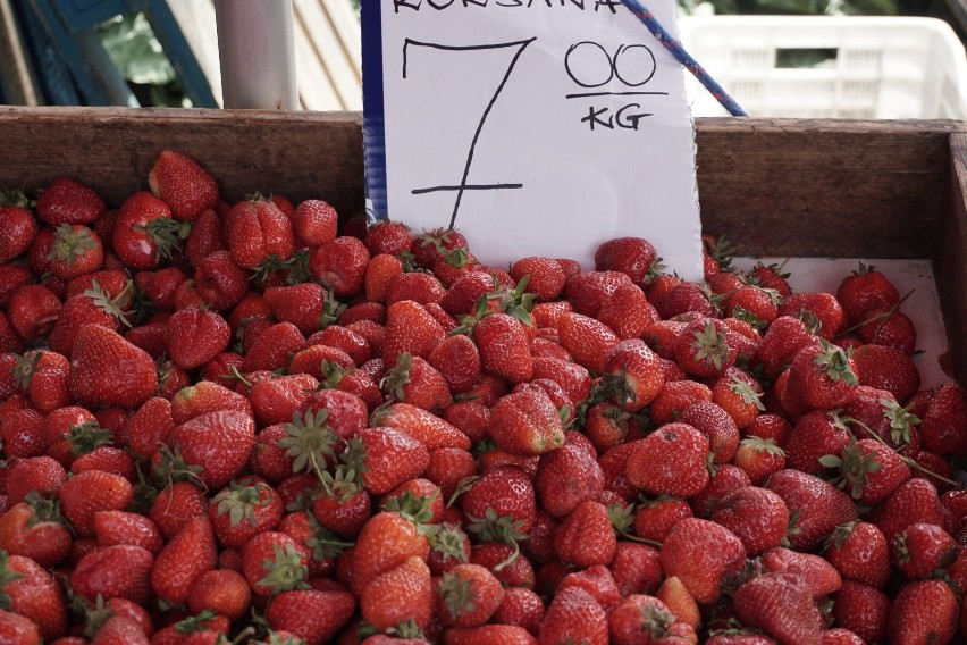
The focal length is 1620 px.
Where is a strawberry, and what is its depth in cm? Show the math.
Pixel: (213, 445)
Edges: (174, 458), (254, 433)
Size in the image = √((254 − 174)² + (458 − 433)²) = 84 px
Real size ≈ 3.9 cm
Depth = focal length × real size / size in the image = 1620 × 3.9 / 84 = 75.2 cm
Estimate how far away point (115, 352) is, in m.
0.816
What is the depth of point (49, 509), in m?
0.741
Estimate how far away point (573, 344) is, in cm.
85.1
